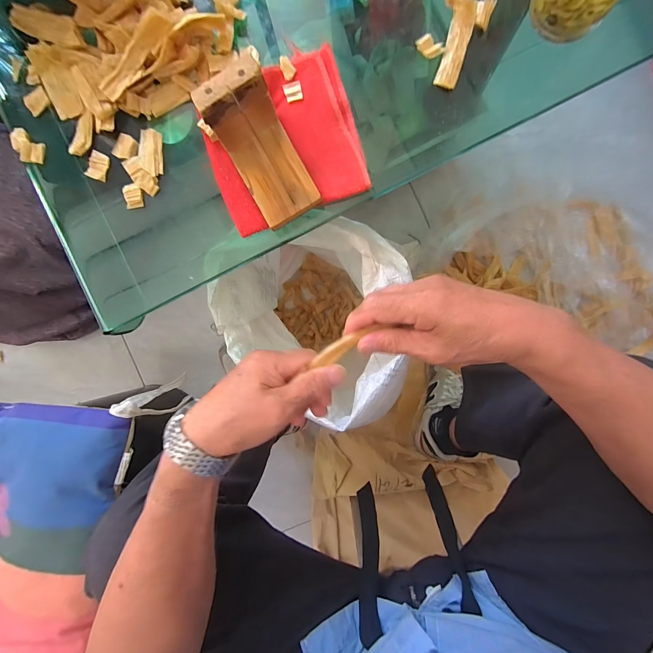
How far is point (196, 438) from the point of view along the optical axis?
0.769 ft

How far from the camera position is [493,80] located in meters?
0.703

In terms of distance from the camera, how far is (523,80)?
67.6cm

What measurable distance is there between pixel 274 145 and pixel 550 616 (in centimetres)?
55.0

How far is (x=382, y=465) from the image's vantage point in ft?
2.197

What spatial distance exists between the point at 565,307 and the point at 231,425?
2.464 feet

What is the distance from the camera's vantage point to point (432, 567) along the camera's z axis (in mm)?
417

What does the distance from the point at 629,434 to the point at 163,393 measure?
51.3 centimetres

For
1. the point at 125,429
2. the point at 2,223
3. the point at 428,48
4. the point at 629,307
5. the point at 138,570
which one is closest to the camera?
the point at 138,570

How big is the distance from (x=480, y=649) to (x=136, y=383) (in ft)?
2.735

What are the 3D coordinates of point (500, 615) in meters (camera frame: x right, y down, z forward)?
(0.188, 0.312, 0.342)

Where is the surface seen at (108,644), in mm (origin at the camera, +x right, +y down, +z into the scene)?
(-158, 230, 229)

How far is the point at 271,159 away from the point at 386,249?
168 mm

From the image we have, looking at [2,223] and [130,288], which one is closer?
[130,288]

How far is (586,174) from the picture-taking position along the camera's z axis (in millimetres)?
725

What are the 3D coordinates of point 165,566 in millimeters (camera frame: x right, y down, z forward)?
(-120, 179, 236)

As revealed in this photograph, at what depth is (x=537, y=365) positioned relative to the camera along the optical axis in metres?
0.234

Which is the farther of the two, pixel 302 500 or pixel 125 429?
pixel 302 500

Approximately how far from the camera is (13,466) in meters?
0.354

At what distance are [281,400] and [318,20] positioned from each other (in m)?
0.657

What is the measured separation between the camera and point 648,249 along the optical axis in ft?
2.220

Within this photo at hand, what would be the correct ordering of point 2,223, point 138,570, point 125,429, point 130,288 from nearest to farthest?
point 138,570
point 125,429
point 130,288
point 2,223

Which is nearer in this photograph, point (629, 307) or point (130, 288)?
point (130, 288)
